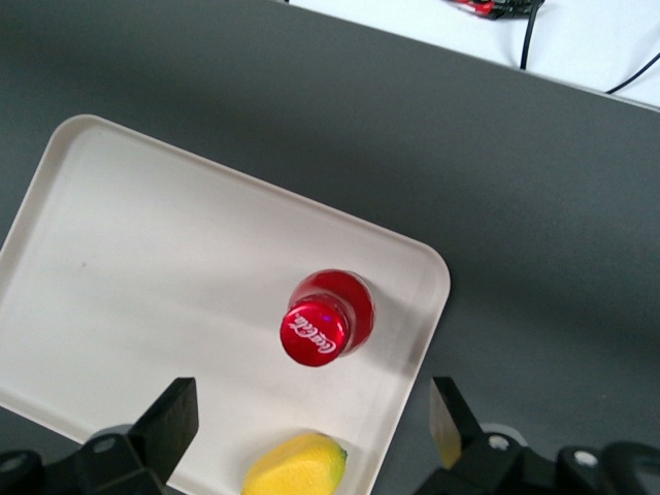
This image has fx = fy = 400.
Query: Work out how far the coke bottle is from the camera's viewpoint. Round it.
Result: Seen from the camera, the coke bottle lies at a depth of 20 cm.
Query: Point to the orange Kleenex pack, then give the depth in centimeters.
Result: The camera can't see the orange Kleenex pack from here.
